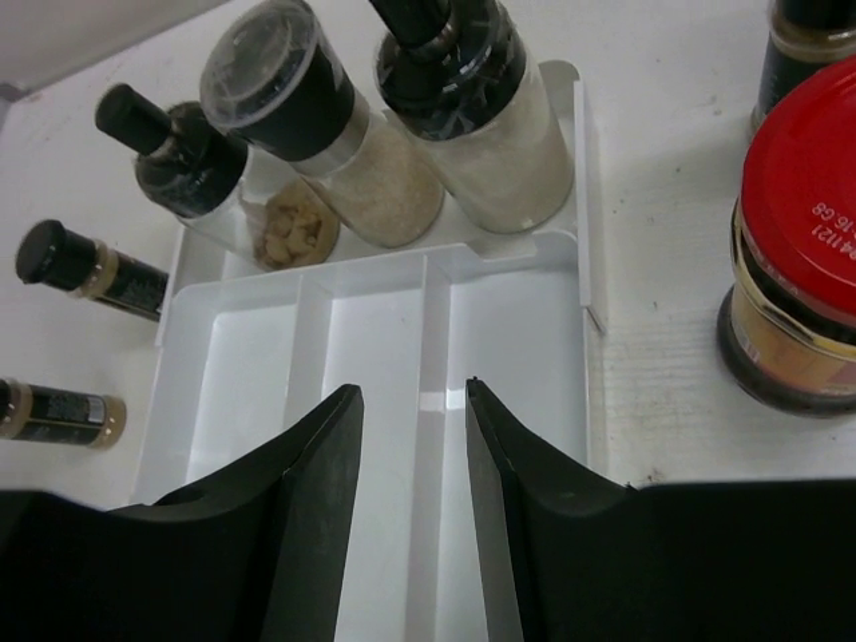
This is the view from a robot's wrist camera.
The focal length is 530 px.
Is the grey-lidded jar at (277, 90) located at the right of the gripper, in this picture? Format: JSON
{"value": false}
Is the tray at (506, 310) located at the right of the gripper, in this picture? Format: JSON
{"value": true}
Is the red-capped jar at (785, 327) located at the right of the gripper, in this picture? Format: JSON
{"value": true}
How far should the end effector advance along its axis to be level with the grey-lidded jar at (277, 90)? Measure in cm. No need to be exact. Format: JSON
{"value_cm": 12}
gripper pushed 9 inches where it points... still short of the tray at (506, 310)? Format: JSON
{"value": false}
